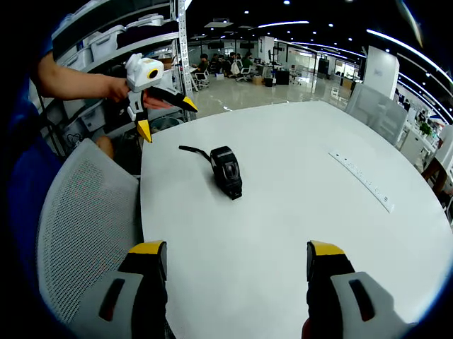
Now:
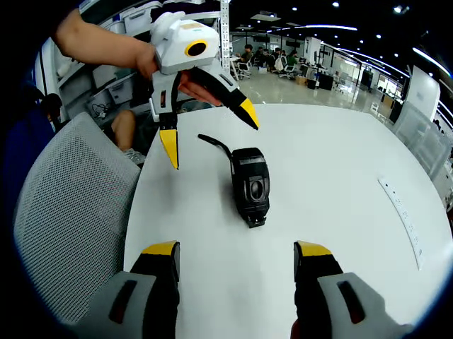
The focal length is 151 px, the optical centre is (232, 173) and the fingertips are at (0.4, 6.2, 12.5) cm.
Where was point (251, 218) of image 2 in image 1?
[232, 192]
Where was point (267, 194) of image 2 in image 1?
[238, 174]
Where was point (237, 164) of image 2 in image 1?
[216, 158]
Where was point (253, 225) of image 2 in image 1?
[234, 197]
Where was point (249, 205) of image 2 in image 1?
[229, 182]
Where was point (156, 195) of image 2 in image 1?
[159, 196]
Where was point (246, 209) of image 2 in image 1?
[227, 186]
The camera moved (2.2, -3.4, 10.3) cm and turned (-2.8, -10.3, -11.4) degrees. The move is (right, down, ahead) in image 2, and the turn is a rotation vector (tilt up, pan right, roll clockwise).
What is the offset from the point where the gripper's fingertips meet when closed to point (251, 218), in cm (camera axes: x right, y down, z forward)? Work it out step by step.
In image 1: (232, 192)
Lens distortion: small
Without the rotation = (232, 192) rotated by (2.8, 10.3, 11.4) degrees = (256, 187)
Shift in y = 187 - 218 = -31 px
Pixels from centre = 187 - 173 = 14 px
Depth = (focal length * move down - pixels from centre * move ahead) / shift = (151 * (-3.4) - 14 * 10.3) / (-31) = (-513.4 - 144.2) / (-31) = -657.6 / (-31) = 21.2 cm
Right of the camera ≈ 2.9 cm
Down from the camera ≈ 6.6 cm
Offset = (right, down, depth) - fingertips = (2.9, 6.6, 21.2) - (0.4, 6.2, 12.5) = (2.5, 0.4, 8.7) cm
Between the fingers? no
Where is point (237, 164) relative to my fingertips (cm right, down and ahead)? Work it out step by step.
In image 1: (216, 158)
Lens distortion: small
Without the rotation = (216, 158) rotated by (2.8, 10.3, 11.4) degrees = (247, 150)
Shift in y = 150 - 164 = -14 px
Pixels from centre = 150 - 173 = -23 px
Depth = (focal length * move down - pixels from centre * move ahead) / shift = (151 * (-3.4) - (-23) * 10.3) / (-14) = (-513.4 - (-236.9)) / (-14) = -276.5 / (-14) = 19.8 cm
Right of the camera = (x - centre x) * depth / focal length = (237 - 232) * 19.8 / 151 = 0.7 cm
Down from the camera = (y - centre y) * depth / focal length = (164 - 173) * 19.8 / 151 = -1.2 cm
Offset = (right, down, depth) - fingertips = (0.7, -1.2, 19.8) - (0.4, 6.2, 12.5) = (0.3, -7.4, 7.3) cm
Between the fingers? no
